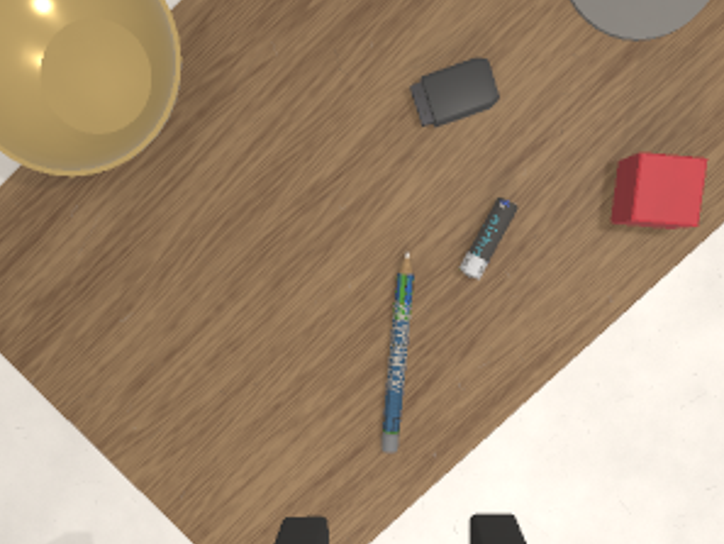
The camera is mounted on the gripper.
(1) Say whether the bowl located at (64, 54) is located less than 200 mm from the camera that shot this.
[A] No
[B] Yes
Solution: [A] No
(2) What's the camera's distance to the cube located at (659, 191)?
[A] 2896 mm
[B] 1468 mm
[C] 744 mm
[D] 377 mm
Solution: [D] 377 mm
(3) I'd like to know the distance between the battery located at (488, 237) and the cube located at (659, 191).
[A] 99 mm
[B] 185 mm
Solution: [A] 99 mm
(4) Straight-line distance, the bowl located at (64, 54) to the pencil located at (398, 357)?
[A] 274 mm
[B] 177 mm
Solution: [A] 274 mm
